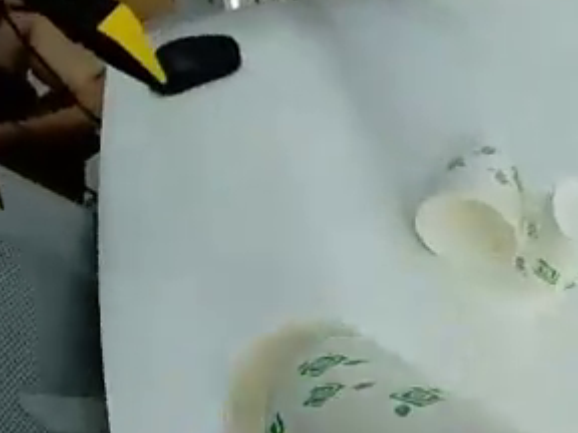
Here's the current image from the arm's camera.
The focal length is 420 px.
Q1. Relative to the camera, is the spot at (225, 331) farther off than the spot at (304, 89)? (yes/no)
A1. no

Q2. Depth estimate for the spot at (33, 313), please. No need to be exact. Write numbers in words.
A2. twenty-eight centimetres

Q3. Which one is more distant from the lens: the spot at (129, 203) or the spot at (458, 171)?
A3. the spot at (129, 203)

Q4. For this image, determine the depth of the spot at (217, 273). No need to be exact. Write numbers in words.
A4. thirty centimetres

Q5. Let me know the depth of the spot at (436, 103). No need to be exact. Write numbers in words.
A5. thirty-seven centimetres

